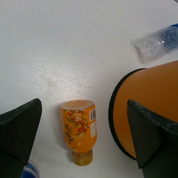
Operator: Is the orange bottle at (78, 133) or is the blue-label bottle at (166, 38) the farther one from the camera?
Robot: the blue-label bottle
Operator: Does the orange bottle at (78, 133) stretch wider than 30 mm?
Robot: yep
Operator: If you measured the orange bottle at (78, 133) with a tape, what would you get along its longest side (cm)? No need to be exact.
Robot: about 12 cm
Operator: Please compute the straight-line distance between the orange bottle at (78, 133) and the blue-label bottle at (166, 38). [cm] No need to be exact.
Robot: about 29 cm
